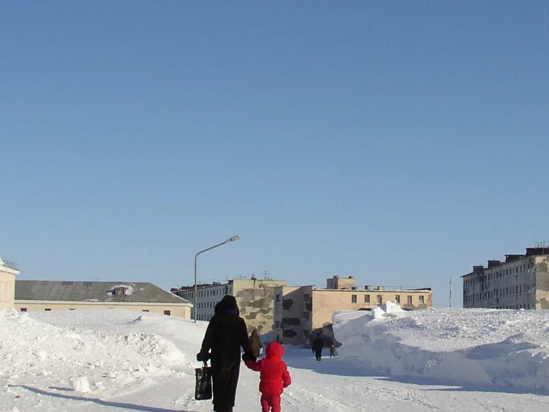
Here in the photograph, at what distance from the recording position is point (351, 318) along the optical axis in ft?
214

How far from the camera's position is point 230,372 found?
12.0 m

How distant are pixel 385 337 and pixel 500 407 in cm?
2898

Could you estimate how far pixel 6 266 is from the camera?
55.6 m

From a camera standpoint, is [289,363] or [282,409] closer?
[282,409]

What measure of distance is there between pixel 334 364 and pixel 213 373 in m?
32.2

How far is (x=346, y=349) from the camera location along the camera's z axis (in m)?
55.7

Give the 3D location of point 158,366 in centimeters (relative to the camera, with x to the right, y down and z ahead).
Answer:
(-307, 426, 2327)

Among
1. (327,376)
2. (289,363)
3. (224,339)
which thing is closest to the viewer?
(224,339)

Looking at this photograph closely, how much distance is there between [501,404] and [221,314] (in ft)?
20.7

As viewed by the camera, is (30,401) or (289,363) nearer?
(30,401)

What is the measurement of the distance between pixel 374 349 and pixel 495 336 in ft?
23.3

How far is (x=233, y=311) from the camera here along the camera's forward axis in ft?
40.3

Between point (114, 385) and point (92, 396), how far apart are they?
6.27 feet

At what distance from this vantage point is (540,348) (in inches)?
1015

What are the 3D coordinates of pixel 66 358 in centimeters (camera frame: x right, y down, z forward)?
(-490, 361, 2081)

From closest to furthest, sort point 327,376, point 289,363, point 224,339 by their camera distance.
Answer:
point 224,339 < point 327,376 < point 289,363

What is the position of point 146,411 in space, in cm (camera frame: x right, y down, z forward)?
(-187, 300, 1282)

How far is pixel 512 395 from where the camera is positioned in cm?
1845

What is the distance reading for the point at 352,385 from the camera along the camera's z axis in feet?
75.4

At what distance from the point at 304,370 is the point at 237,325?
24545mm

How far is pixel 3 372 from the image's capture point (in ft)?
54.7

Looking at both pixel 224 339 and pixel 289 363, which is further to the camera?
pixel 289 363
